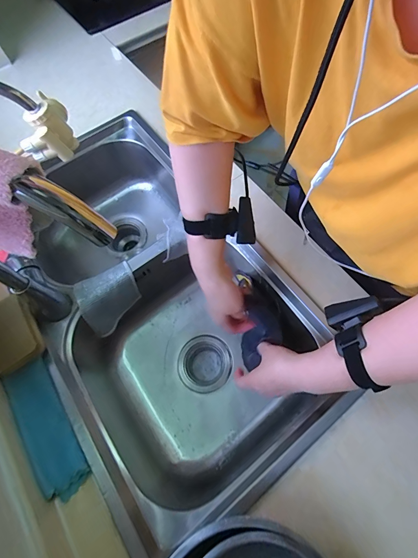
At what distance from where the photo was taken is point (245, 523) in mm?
403

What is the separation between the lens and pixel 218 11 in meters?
0.234

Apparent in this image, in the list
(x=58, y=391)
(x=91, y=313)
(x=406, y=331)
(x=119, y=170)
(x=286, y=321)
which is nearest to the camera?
(x=406, y=331)

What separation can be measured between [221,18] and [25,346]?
1.636 feet

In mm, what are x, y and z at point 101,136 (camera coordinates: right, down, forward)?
(-247, -334, 730)

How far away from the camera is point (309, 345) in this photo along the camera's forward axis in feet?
2.115

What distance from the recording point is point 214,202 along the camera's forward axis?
44.1 centimetres

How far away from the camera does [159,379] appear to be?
27.57 inches

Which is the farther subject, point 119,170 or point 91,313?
point 119,170

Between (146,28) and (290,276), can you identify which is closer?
(290,276)

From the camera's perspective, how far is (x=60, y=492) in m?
0.480

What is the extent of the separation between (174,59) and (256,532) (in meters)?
0.517

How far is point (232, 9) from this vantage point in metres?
0.227

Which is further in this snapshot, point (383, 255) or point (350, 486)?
point (350, 486)

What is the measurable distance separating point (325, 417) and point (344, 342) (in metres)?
0.157

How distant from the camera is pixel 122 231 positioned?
0.867m

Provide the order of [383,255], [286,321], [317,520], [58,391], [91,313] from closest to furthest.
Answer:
1. [383,255]
2. [317,520]
3. [58,391]
4. [91,313]
5. [286,321]

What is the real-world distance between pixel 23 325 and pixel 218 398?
0.375 meters

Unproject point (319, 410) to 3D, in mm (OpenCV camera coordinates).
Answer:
(162, 187, 488)

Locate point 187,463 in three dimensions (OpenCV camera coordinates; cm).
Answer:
(-3.3, 31.8, 62.3)

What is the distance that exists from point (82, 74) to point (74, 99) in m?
0.105

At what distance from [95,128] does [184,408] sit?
63.6 cm

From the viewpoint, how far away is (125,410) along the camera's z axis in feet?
2.201
